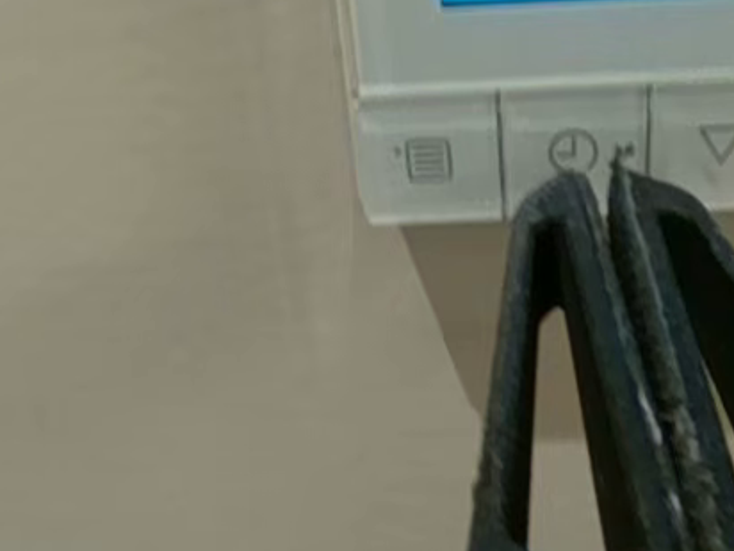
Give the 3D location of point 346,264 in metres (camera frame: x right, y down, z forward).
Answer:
(-0.002, -0.001, 0.147)

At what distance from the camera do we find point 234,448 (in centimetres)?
16.3

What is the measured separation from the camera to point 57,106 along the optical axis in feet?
0.458

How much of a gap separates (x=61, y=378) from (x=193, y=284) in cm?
2.5

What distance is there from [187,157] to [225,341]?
0.027 meters

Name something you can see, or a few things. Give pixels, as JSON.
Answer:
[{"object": "clock button", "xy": [574, 152]}]

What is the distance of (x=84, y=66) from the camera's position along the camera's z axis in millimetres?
137

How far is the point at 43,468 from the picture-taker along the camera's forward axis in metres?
0.168

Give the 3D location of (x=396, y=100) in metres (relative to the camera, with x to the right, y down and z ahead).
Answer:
(0.003, -0.018, 0.118)

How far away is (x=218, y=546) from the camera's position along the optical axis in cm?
17.3

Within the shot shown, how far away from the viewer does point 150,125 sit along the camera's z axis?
14.0 centimetres

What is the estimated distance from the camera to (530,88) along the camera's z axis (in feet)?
0.381

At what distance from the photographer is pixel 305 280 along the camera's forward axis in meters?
0.149

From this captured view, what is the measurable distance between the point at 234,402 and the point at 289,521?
2.2cm
